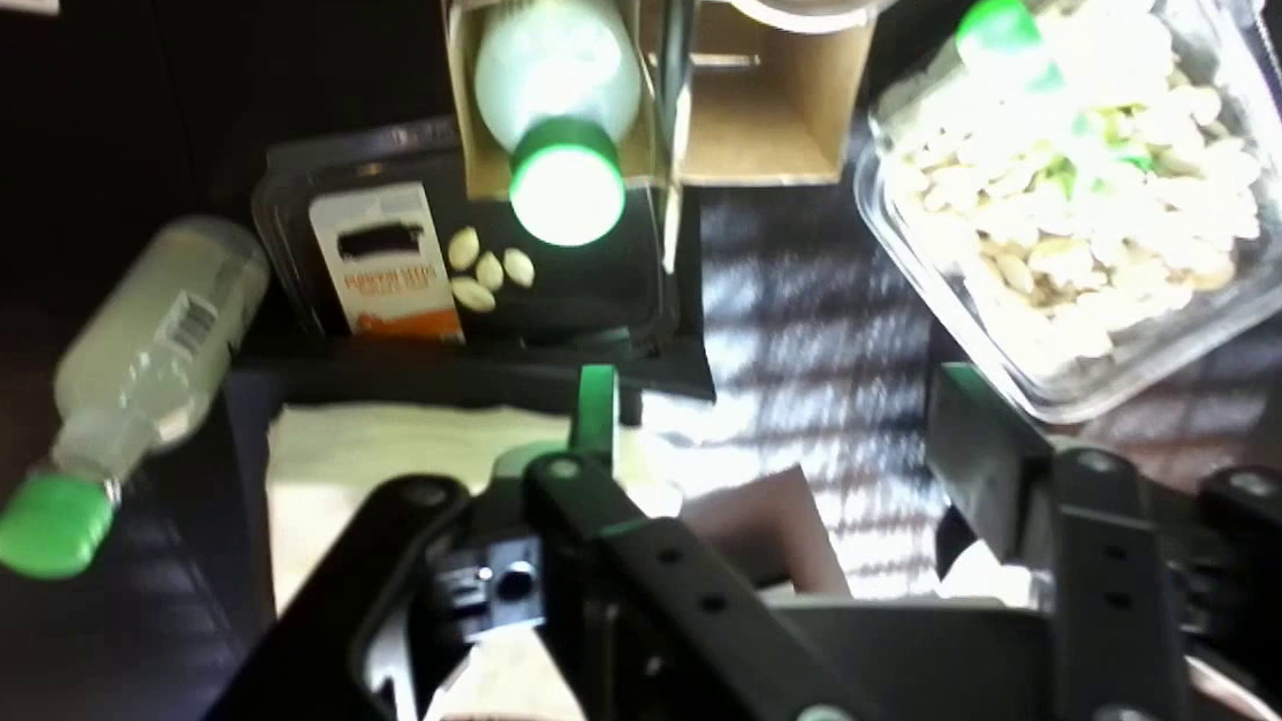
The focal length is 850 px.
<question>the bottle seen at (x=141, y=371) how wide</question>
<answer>Somewhere near 4.8cm.</answer>
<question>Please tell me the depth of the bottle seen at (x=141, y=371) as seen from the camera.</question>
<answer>Maybe 28.6cm.</answer>
